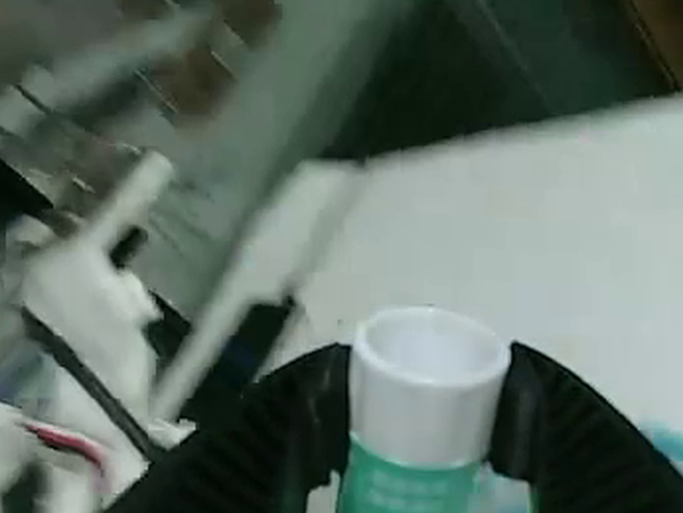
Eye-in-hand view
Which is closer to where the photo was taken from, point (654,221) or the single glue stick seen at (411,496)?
the single glue stick seen at (411,496)
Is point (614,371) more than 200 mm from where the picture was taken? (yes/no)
yes
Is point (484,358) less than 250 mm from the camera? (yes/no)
yes
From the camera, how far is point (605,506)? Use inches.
3.8 in
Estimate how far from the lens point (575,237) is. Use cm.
51.9 cm
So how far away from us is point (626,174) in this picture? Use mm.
523 mm
